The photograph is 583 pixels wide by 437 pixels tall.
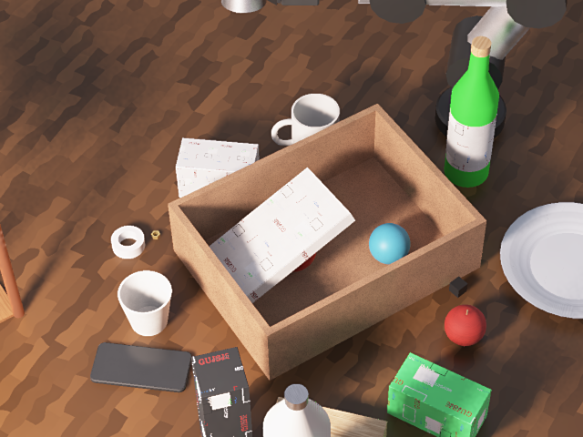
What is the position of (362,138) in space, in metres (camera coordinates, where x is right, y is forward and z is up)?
(0.119, 2.414, 0.134)

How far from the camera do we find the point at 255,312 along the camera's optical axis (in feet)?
6.971

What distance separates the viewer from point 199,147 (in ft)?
7.834

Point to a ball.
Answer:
(389,243)

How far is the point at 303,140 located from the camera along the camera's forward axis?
7.678 feet

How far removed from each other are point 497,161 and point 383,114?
0.233 m

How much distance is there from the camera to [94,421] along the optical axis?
2151 mm

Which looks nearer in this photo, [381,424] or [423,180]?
[381,424]

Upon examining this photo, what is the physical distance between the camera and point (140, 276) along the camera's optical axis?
223.4 cm

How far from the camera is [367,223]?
2379 millimetres

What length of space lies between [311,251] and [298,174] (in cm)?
20.6

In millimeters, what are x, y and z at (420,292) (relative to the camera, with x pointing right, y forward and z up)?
(204, 2267, -117)

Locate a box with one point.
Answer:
(222,394)

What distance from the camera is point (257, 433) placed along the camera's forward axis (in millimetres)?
2132

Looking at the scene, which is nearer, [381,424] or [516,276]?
[381,424]

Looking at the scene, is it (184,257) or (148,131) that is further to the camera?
(148,131)

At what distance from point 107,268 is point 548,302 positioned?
0.711 m

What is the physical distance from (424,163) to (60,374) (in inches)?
26.17

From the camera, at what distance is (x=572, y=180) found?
243.4cm
